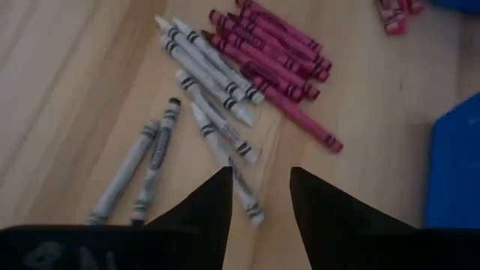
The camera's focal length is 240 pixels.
Out of the silvery crayon near (252, 208) and the silvery-grey crayon near (99, 216), the one positioned closer to the gripper's fingertips is the silvery crayon.
To place the grey crayon near (174, 49) at the silvery-grey crayon near (99, 216), the robot would have to move it horizontally to the left in the image.
Gripper direction (vertical, image) to get closer to the grey crayon near (174, 49): up.
